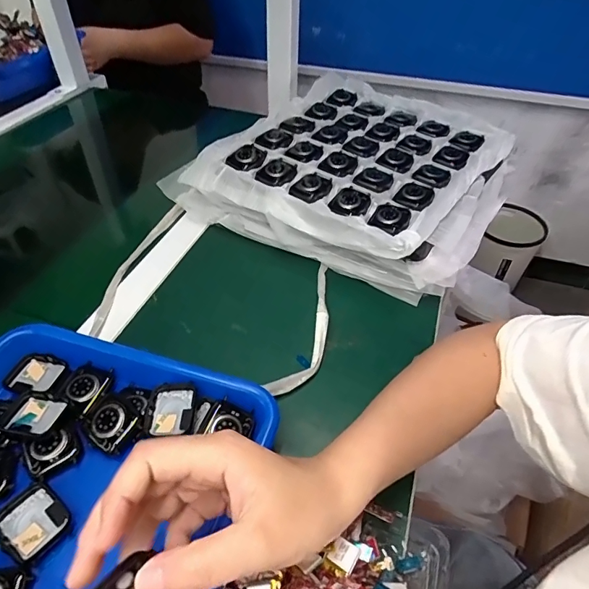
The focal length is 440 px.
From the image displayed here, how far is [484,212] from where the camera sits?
1.590ft

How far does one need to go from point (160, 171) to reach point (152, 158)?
4.2 centimetres

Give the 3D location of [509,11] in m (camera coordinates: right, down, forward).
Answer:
(0.306, -0.402, 0.622)

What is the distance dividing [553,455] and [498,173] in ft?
1.097

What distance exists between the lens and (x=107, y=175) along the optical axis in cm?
97.3

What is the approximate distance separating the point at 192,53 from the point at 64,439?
968 mm

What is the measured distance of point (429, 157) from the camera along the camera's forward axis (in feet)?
1.697

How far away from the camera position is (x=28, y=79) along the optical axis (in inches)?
30.83

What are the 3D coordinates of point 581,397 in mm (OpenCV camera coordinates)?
(180, 65, 275)

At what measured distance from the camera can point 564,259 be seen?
1.200 metres

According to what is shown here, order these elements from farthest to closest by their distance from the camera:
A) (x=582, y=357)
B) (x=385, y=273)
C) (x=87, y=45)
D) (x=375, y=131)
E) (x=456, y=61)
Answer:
1. (x=87, y=45)
2. (x=456, y=61)
3. (x=375, y=131)
4. (x=385, y=273)
5. (x=582, y=357)

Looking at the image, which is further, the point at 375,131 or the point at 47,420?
the point at 375,131

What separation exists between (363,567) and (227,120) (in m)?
1.235

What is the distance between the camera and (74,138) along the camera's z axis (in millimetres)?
902

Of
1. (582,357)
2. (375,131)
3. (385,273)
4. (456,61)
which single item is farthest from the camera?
(456,61)

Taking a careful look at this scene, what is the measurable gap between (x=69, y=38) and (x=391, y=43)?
2.072 feet

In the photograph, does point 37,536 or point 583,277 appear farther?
point 583,277

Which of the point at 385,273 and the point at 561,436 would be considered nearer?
the point at 561,436

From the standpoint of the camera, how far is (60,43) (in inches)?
30.94

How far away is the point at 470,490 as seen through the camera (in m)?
0.769

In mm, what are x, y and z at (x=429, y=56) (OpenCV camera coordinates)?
(273, -482, 886)

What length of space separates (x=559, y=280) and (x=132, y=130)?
128.7 centimetres

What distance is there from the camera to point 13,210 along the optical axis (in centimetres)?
83.5
